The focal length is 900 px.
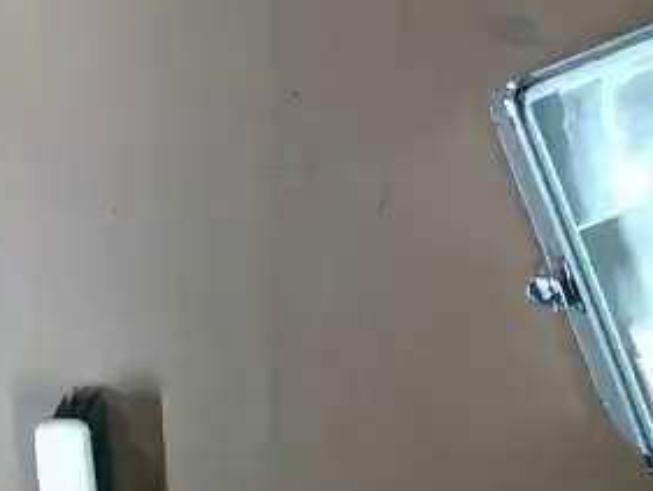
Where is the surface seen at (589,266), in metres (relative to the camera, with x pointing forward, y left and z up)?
(0.522, -0.154, -0.012)

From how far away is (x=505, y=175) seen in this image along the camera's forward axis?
63.1cm

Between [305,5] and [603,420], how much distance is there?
1.192 feet

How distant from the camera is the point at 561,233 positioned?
523 mm

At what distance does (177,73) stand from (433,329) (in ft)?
0.847

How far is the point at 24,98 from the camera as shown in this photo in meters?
0.654

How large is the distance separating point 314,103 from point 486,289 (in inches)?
7.09

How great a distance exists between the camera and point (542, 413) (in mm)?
644

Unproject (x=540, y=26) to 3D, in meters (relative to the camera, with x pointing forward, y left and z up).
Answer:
(0.619, -0.150, 0.153)

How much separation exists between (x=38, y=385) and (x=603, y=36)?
0.478 metres

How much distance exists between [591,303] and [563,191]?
0.068 meters

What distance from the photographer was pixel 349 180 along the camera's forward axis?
0.640 metres

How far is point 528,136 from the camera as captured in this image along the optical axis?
0.521 metres

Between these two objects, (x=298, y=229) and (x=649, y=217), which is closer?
(x=649, y=217)

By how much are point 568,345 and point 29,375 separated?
394 mm

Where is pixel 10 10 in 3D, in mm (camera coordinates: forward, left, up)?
(650, 227, 169)

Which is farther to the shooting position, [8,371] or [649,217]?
[8,371]

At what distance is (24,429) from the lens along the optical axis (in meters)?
0.677

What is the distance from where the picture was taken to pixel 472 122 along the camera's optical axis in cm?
62.9

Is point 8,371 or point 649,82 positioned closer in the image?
point 649,82

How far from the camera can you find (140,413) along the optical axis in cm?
66.9
